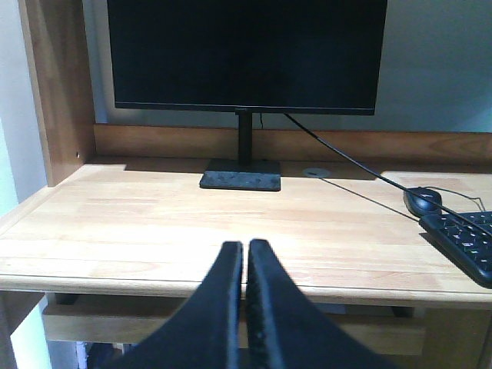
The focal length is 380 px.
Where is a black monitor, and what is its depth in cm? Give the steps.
Location: (246, 54)
Edges: (114, 95), (376, 95)
Size in the image = 376 - 114 = 262 px
Actual size ~ 52.8 cm
Distance from the camera = focal length * actual size / size in the image = 380 * 52.8 / 262 = 76.6 cm
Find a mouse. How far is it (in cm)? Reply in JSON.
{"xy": [421, 202], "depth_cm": 68.8}
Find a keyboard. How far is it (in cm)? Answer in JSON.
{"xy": [466, 242], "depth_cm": 54.8}
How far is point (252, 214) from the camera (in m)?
0.719
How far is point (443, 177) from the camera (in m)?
0.878
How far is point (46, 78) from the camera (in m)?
0.730
